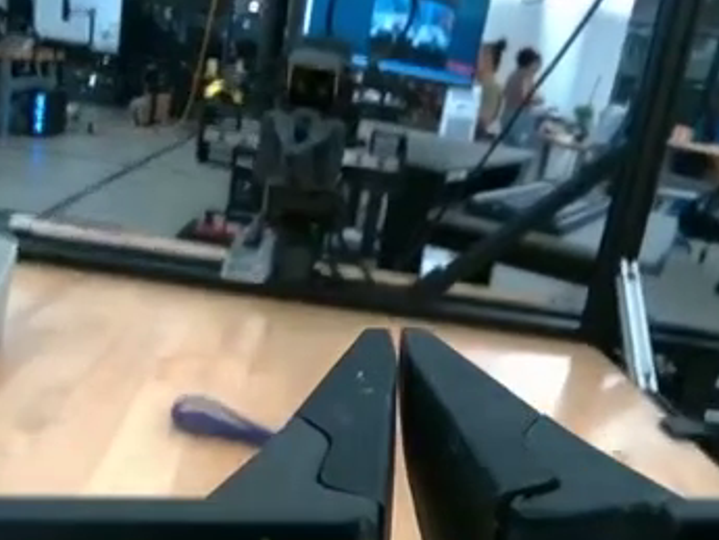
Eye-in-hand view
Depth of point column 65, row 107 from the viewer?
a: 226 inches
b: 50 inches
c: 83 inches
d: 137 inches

a

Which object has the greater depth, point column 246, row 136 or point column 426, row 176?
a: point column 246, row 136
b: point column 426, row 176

b

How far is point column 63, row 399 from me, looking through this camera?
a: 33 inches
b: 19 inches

b

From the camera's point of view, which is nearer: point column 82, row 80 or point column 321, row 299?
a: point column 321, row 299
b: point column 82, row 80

a

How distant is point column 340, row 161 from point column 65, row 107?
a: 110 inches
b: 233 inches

b

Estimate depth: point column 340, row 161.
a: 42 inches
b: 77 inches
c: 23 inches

c

